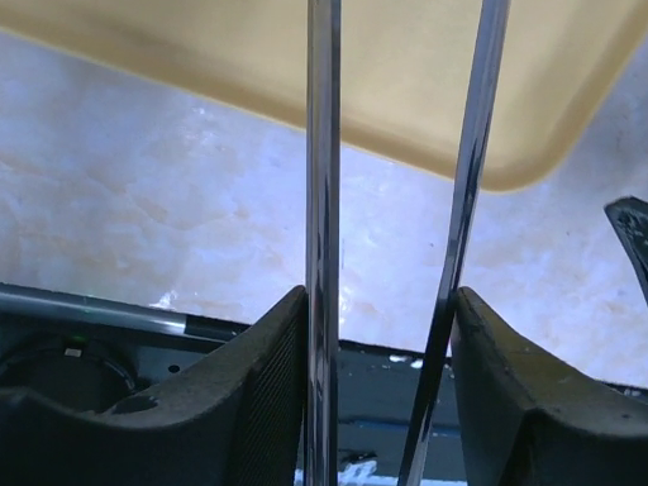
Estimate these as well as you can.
- Determine whether pixel (342, 147) is located at a distance greater than 0.6 m from the camera.
A) No B) Yes
- A
- From the camera, how far is pixel (90, 422)?
A) 0.08 m B) 0.14 m C) 0.04 m
- C
- Tell me the distance from the viewpoint to pixel (410, 304).
A) 0.19 m B) 0.32 m
- B
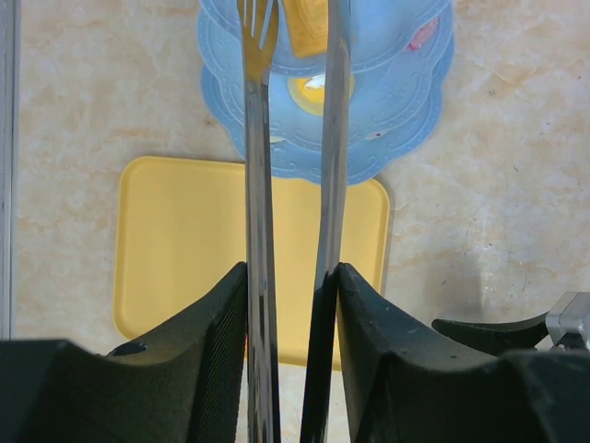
- Determine whether pixel (397, 193) is located at a distance greater than 1 m from the camera.
A) No B) Yes
- A
- From the camera, how far is pixel (195, 201)?
A) 0.87 m B) 0.46 m
- B
- Tell me the distance from the viewpoint to pixel (60, 221).
A) 0.85 m B) 0.48 m
- B
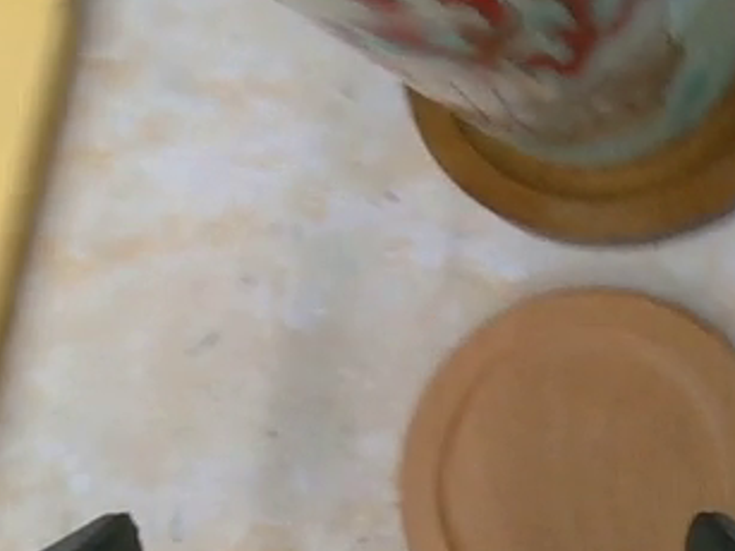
- Determine whether pixel (295, 513) is located at a distance greater than 0.21 m from the camera.
A) No B) Yes
- B
- From the camera, how far is pixel (678, 109)?
A) 0.14 m B) 0.33 m C) 0.22 m
- C
- Tell me the distance from the viewpoint to pixel (5, 235).
A) 0.32 m B) 0.18 m C) 0.56 m
- A
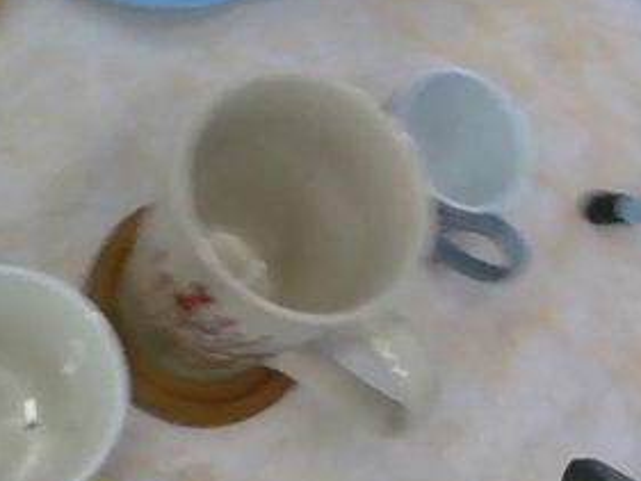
- Determine whether pixel (295, 85) is located at a distance greater than 0.3 m from the camera.
A) No B) Yes
- B
- From the camera, how far is pixel (37, 112)?
A) 0.25 m B) 0.47 m C) 0.07 m D) 0.13 m
- B
- Tell me the distance from the viewpoint to pixel (288, 80).
A) 0.56 m B) 0.36 m
- B
